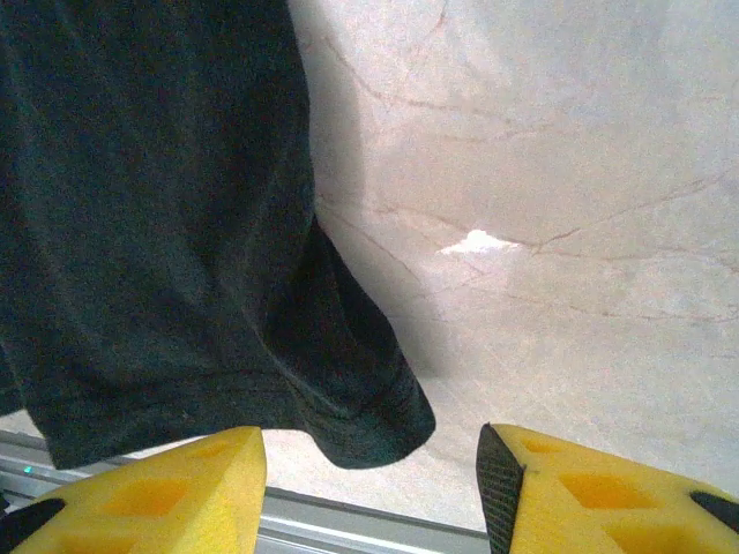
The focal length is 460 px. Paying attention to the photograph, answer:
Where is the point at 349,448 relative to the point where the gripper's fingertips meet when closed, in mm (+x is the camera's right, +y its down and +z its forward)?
(-5, 8, 21)

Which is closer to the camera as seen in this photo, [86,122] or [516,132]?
[516,132]

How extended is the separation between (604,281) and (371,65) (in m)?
0.067

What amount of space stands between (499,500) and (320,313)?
53mm

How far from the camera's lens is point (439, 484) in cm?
15.1

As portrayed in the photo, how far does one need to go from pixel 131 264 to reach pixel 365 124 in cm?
8.5

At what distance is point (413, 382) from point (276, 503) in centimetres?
12.3

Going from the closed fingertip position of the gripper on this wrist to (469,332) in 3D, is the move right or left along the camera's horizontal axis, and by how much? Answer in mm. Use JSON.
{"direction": "right", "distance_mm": 25}

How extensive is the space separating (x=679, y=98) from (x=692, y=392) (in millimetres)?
66

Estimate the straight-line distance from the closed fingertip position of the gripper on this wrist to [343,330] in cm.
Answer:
2.7

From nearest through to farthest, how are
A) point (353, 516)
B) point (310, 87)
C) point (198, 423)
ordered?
point (310, 87) → point (198, 423) → point (353, 516)

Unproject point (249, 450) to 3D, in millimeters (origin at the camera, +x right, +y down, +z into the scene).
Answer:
(-21, 32, 83)

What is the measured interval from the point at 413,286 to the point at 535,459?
2.05 inches

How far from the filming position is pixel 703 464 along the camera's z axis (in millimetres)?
112

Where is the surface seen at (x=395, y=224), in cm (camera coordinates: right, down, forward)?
(0.7, -1.3, 10.7)

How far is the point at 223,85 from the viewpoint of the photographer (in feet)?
0.319

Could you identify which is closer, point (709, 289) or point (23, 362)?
point (709, 289)

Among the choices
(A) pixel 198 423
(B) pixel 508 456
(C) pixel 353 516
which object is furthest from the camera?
(C) pixel 353 516

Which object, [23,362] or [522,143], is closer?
[522,143]

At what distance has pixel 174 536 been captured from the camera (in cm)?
5.5

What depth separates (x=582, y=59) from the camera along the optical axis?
78 millimetres

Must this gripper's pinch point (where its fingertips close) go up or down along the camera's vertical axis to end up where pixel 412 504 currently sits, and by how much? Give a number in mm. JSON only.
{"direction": "down", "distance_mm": 46}

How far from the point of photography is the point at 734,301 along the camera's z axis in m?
0.090

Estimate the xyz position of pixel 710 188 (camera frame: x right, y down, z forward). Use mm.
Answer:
(63, -16, 81)

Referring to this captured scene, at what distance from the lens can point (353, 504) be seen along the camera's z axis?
0.177 m

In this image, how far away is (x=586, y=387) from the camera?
0.112m

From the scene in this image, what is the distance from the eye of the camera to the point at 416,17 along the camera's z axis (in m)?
0.084
